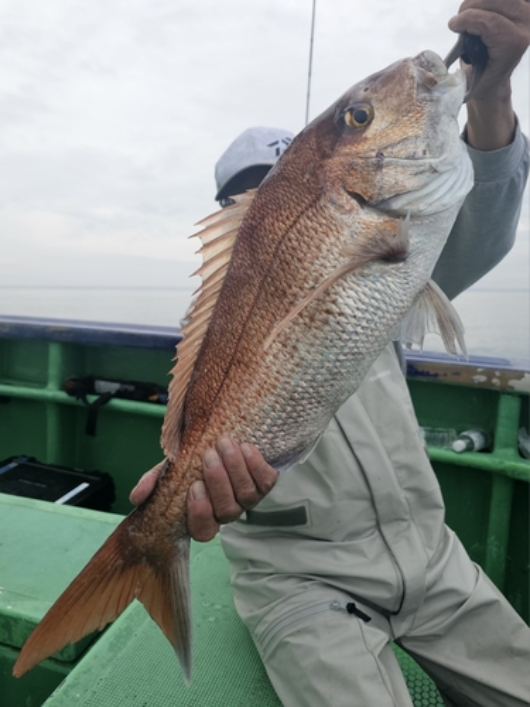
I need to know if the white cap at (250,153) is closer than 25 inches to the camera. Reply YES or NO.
NO.

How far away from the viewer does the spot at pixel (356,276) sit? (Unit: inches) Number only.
30.9

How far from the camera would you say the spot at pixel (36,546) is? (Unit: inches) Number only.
48.0

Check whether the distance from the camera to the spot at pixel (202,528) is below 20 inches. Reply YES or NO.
NO.

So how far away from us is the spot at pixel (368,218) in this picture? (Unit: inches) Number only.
31.1

